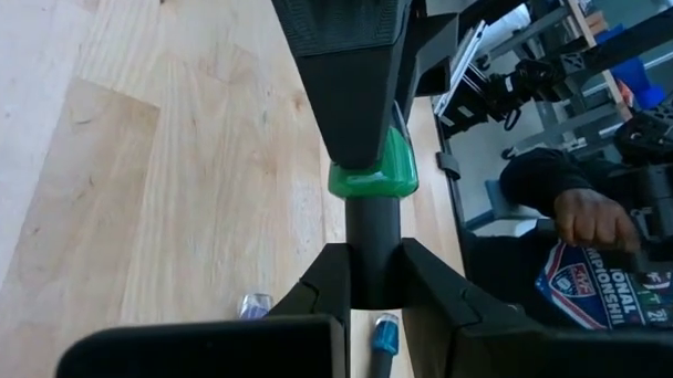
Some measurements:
> Pixel x=486, y=312 vs pixel x=78, y=174, which is nearer the lens? Answer in a sentence.
Between pixel x=486, y=312 and pixel x=78, y=174, the one closer to the camera is pixel x=486, y=312.
> Depth estimate for pixel x=658, y=137, please. Answer in a sentence.
The distance from the camera to pixel x=658, y=137 is 0.501 metres.
> How much deeper does pixel x=597, y=49 sit in the image than pixel x=289, y=53? Answer in a sentence.
How much farther pixel x=597, y=49 is than pixel x=289, y=53 from the camera: 0.284 metres.
